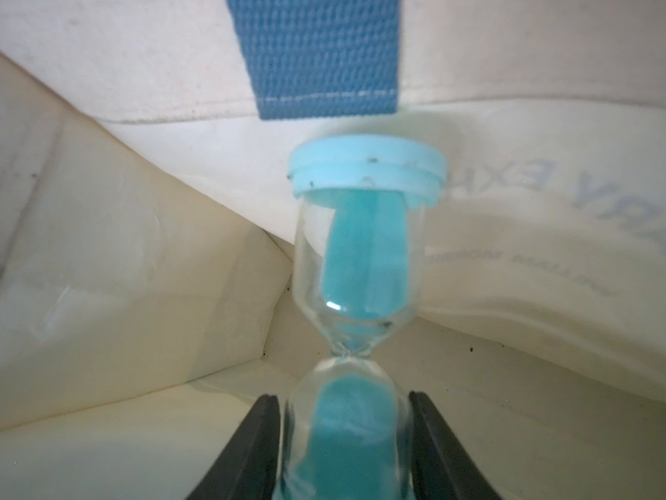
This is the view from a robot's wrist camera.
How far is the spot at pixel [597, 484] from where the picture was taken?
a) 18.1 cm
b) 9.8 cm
a)

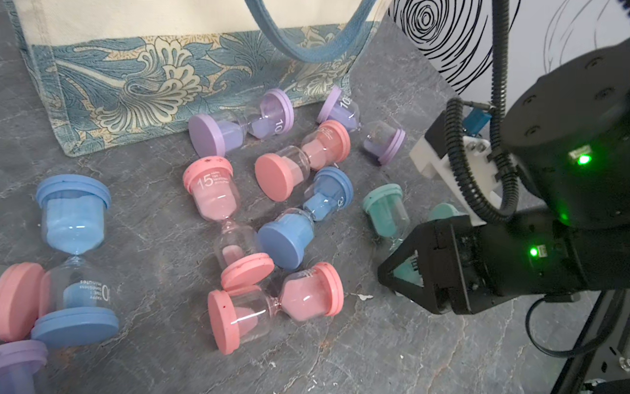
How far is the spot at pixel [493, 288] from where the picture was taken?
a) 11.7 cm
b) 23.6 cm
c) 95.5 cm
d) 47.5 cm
b)

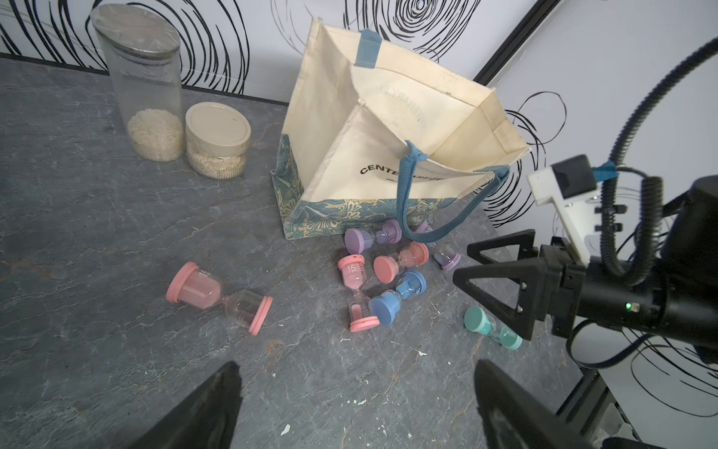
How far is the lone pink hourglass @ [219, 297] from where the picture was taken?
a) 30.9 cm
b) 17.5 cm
a)

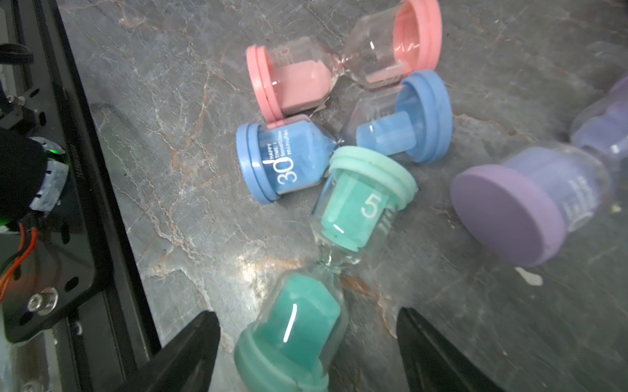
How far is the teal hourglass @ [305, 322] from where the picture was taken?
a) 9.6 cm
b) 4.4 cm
a)

